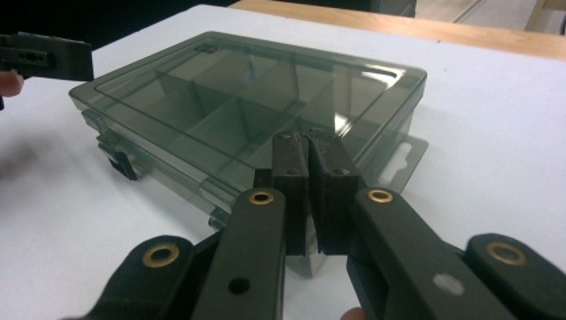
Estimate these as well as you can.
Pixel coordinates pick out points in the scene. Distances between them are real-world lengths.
Q: The point at (537, 178) to the point at (64, 79), how far?
A: about 28.7 cm
Q: Which is the far one, the point at (378, 22) or the point at (537, 178)?
A: the point at (378, 22)
Q: Please estimate how far the point at (52, 123) lies from the point at (369, 256).
A: about 33.3 cm
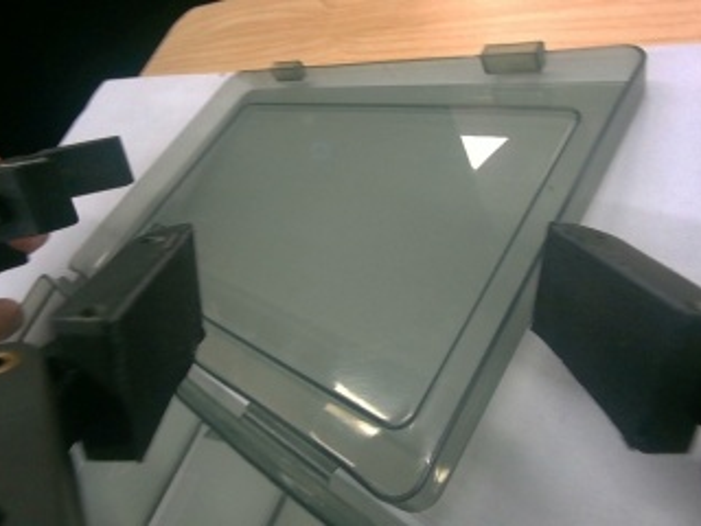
Q: The point at (334, 296) to the lid near (362, 239), how far?
A: about 2.3 cm
Q: Which is the far one, the lid near (362, 239) or the point at (645, 375)?
A: the lid near (362, 239)
Q: Please estimate how far the point at (64, 340) lies from the point at (645, 375).
A: about 8.0 cm
